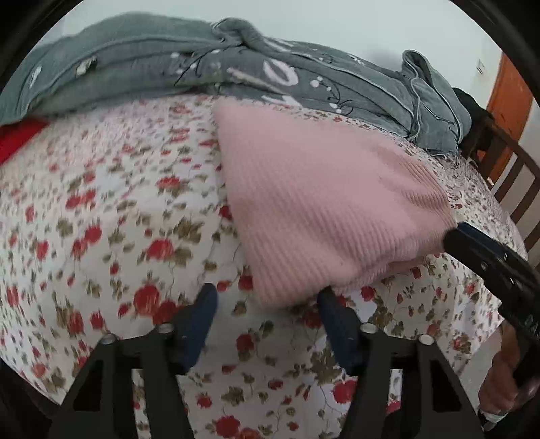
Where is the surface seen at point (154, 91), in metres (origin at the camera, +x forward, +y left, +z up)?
(0.379, 0.286, 0.367)

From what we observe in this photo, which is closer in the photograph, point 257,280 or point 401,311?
point 257,280

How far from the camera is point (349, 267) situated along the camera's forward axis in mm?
110

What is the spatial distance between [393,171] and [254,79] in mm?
414

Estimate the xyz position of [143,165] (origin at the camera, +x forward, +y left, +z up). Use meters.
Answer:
(0.197, 0.140, 0.079)

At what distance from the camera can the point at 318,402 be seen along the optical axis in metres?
0.113

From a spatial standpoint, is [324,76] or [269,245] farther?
[324,76]

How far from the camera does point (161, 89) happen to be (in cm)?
38.5

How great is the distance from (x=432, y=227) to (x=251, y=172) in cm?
14.7

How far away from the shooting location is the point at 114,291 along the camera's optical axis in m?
0.112

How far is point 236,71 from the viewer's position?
0.369 metres

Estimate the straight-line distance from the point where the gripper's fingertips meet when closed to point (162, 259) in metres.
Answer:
0.075

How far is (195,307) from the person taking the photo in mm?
88

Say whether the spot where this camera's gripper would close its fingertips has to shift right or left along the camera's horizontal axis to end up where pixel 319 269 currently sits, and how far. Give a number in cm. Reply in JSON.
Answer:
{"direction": "right", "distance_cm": 2.8}

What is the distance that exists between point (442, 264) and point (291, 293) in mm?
198

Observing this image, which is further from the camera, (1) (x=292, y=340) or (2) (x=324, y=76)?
(2) (x=324, y=76)

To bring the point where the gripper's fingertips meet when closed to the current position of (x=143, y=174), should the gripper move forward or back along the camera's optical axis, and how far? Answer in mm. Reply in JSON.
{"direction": "forward", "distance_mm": 55}

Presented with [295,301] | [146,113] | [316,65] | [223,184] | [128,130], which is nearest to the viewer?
[295,301]

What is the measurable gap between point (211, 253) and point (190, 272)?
0.065 ft

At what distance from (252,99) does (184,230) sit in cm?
42.2

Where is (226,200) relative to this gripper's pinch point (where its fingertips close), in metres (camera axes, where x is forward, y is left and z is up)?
(0.042, 0.034, 0.064)

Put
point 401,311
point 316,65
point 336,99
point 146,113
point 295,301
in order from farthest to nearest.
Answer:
point 336,99 > point 316,65 > point 146,113 > point 401,311 > point 295,301

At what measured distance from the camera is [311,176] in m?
0.137

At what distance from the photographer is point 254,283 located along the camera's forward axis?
0.116 metres

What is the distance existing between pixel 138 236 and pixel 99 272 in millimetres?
43

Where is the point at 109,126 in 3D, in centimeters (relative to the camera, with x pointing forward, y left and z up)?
(26.9, 29.8, 20.6)

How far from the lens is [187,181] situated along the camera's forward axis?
18.4 cm
